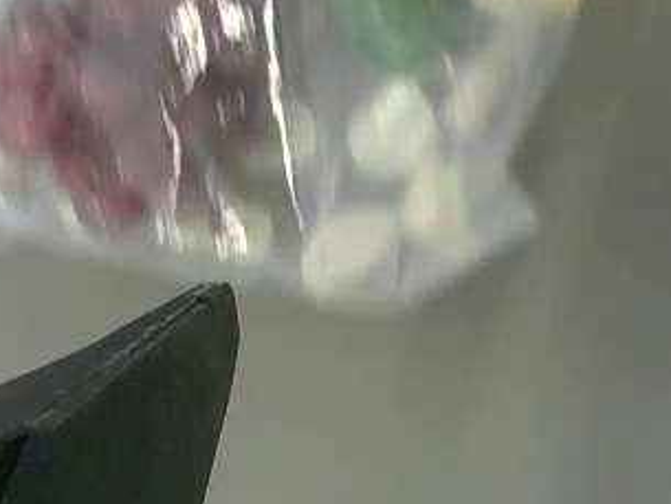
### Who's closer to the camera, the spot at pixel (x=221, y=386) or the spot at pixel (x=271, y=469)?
The spot at pixel (x=221, y=386)

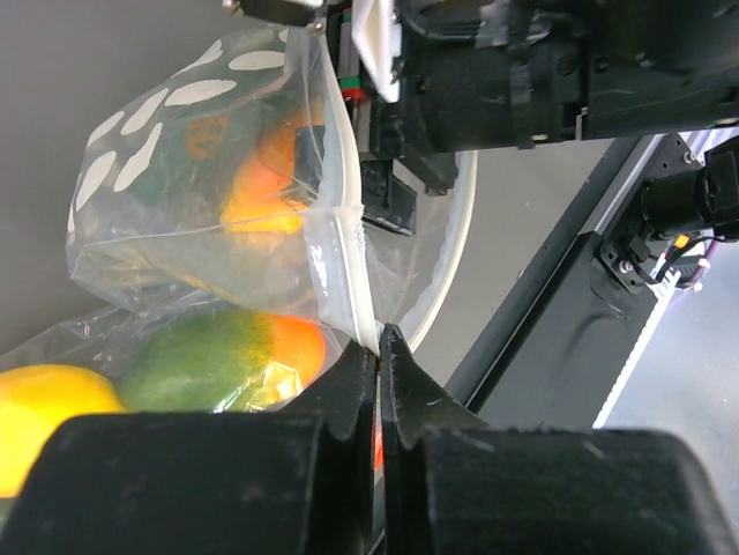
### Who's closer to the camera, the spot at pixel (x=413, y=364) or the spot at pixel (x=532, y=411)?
The spot at pixel (x=413, y=364)

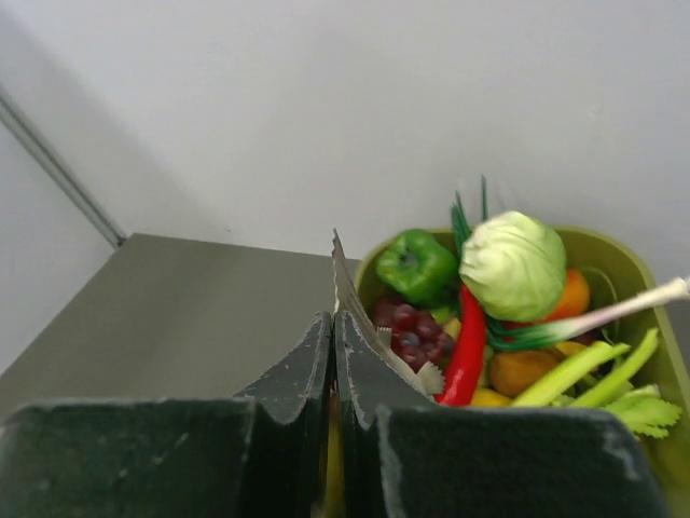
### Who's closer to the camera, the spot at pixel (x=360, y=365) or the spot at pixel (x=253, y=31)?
The spot at pixel (x=360, y=365)

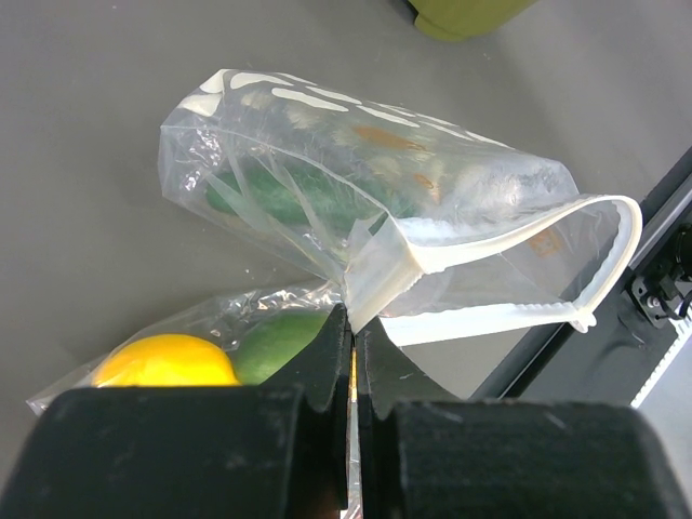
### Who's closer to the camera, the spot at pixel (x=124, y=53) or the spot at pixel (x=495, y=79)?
The spot at pixel (x=124, y=53)

